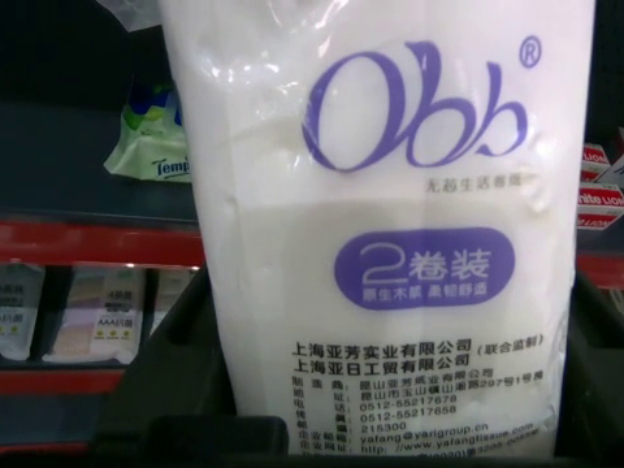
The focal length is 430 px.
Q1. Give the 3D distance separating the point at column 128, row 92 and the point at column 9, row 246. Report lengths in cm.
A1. Around 19.3 cm

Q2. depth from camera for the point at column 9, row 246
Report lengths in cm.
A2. Around 38.0 cm

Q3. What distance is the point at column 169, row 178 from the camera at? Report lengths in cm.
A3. Around 40.6 cm

